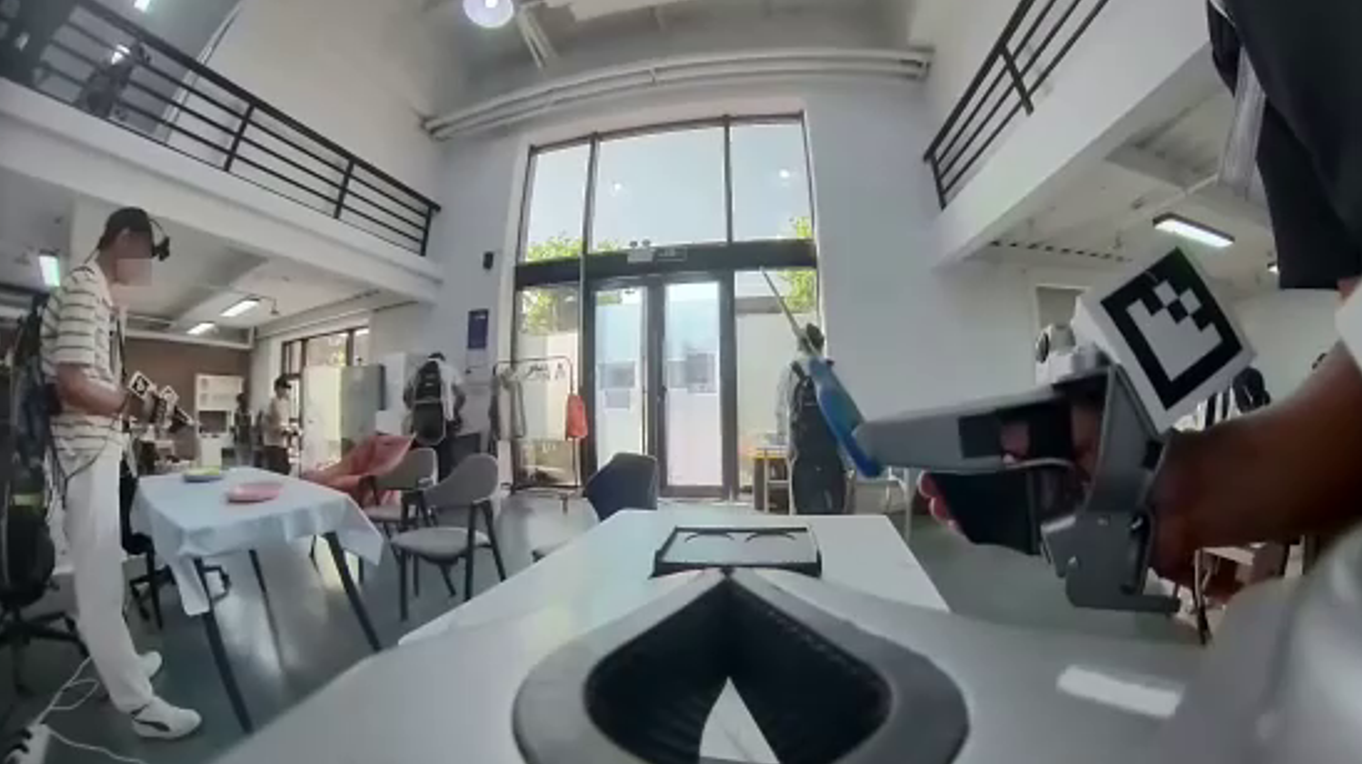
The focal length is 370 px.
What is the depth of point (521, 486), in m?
4.140
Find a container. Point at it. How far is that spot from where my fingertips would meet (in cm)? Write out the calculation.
Where the fingertips would meet: pixel (754, 560), depth ≈ 11.0 cm
Container: pixel (738, 553), depth ≈ 56.0 cm
Forward = object depth - fingertip depth = 56.0 - 11.0 = 45.0 cm
Right of the fingertips ≈ 0.7 cm
Down from the fingertips ≈ 20.7 cm
Distance = √(forward² + right² + down²) = √(45.0² + 0.7² + 20.7²) = 49.5 cm
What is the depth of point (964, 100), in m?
2.651
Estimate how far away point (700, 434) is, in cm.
402.8
